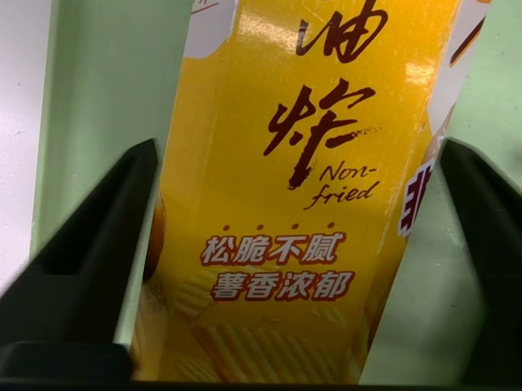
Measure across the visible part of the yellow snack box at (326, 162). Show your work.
Actual size ≈ 5.6 cm
Opposite edges: (170, 134), (427, 181)
Size in the image = √((427 - 170)² + (181 - 134)²) = 261 px
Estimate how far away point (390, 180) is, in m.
0.079
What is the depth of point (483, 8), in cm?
7.5
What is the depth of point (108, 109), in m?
0.149
